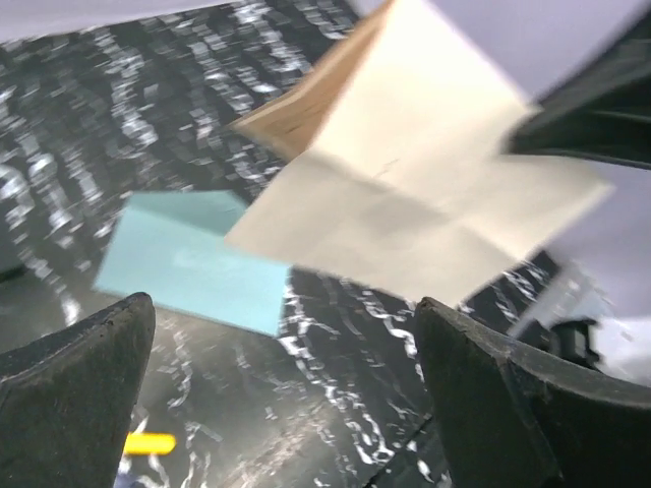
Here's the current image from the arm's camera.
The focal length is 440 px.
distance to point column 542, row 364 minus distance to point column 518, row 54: -668mm
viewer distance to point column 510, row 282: 763mm
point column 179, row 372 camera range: 467mm
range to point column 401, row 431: 562mm
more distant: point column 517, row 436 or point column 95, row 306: point column 95, row 306
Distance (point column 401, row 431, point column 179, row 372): 288mm
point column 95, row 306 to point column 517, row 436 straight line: 468mm
